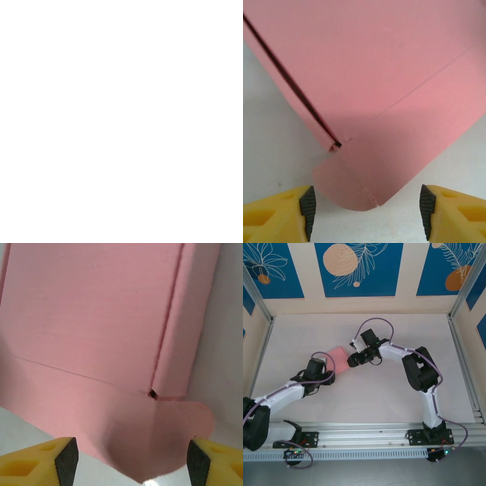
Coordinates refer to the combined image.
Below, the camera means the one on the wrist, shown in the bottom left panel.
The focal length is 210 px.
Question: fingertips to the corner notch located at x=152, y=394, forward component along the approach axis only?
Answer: The along-axis distance from the fingertips to the corner notch located at x=152, y=394 works out to 0.006 meters.

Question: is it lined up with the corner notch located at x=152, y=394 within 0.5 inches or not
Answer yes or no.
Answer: no

